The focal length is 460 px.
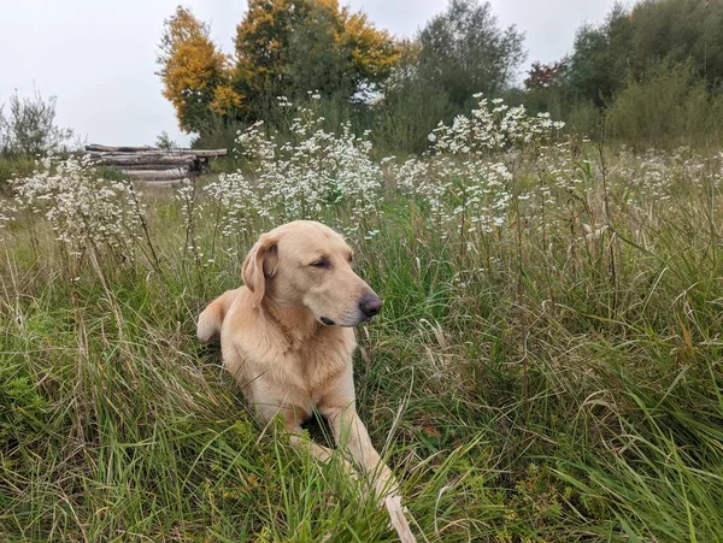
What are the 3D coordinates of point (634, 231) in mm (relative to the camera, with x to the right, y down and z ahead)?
(1585, -231, 2656)

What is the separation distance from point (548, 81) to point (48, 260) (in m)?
15.5

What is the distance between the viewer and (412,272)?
309 centimetres

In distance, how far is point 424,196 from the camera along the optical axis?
396 cm

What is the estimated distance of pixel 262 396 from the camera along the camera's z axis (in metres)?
2.08

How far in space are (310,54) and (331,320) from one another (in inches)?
613

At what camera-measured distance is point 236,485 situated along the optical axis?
1.73 m

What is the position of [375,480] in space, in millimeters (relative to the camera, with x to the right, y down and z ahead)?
(47, 706, 1540)

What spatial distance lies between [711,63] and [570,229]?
1405cm

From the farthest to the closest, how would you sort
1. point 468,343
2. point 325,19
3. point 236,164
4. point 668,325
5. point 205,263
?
point 325,19 → point 236,164 → point 205,263 → point 468,343 → point 668,325

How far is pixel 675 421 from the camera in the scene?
165 cm

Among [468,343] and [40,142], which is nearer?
[468,343]

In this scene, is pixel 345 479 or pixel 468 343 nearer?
pixel 345 479

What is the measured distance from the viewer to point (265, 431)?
6.31 ft

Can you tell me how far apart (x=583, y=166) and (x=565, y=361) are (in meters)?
1.01

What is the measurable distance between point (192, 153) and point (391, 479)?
9677 mm

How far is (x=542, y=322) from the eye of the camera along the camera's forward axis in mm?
2201

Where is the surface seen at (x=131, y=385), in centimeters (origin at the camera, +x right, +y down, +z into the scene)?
(-103, 51, 204)

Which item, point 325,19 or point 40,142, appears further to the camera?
point 325,19

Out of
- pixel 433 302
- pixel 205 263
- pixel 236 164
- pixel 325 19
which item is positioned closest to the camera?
pixel 433 302

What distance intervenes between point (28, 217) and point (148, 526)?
4187 mm

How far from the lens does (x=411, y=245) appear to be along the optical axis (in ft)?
10.8

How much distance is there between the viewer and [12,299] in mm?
2830
